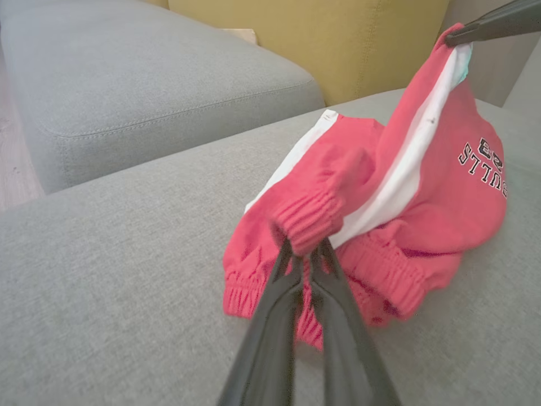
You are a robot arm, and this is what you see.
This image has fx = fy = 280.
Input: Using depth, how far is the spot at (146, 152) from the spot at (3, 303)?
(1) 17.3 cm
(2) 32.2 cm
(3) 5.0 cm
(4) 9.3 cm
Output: (2)
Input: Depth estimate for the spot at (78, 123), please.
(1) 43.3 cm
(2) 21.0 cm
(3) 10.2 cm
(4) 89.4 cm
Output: (1)
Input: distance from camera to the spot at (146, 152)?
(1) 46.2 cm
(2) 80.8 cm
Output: (1)
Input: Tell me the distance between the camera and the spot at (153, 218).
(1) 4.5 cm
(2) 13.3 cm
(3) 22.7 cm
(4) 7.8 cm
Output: (3)
